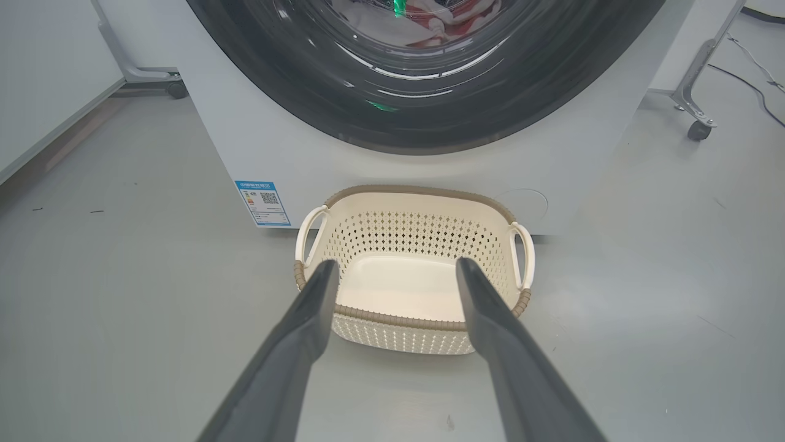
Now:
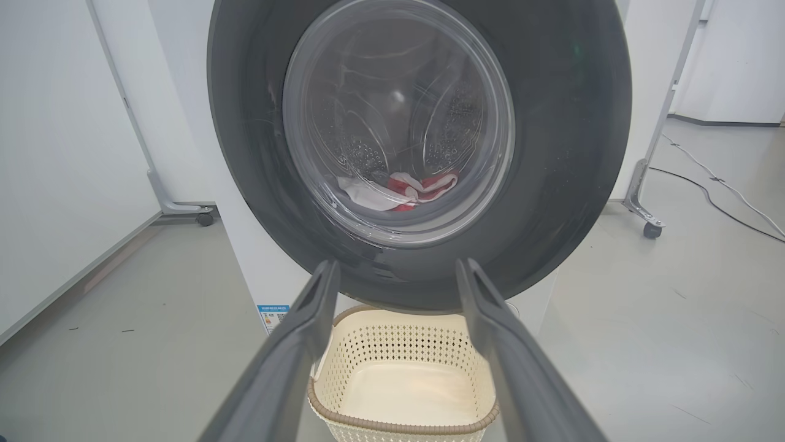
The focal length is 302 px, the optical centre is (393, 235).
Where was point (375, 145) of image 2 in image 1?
out of view
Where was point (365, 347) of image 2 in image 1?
[365, 236]
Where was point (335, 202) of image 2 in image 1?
[326, 30]
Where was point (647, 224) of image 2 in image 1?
[696, 123]
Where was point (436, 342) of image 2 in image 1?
[447, 234]
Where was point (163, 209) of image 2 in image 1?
[125, 75]
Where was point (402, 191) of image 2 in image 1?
[424, 22]
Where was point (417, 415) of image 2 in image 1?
[421, 309]
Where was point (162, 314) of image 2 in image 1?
[134, 194]
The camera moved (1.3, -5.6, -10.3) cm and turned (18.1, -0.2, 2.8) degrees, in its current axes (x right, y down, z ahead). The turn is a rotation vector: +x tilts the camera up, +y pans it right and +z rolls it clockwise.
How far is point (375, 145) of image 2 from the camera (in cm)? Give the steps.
In image 1: out of view, so can't triangulate
Estimated depth ~ 51.6 cm
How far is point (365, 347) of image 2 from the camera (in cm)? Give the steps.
In image 1: (365, 236)
Lens distortion: small
Corrected for the turn = (365, 236) rotated by (-18.1, 0.2, -2.8) degrees = (367, 336)
Parallax in y = 336 - 347 = -11 px
Pixels from centre = 336 - 235 = 101 px
Depth = (focal length * move down - pixels from centre * move ahead) / parallax = (302 * (-5.6) - 101 * (-10.3)) / (-11) = (-1691.2 - (-1040.3)) / (-11) = -650.9 / (-11) = 59.2 cm
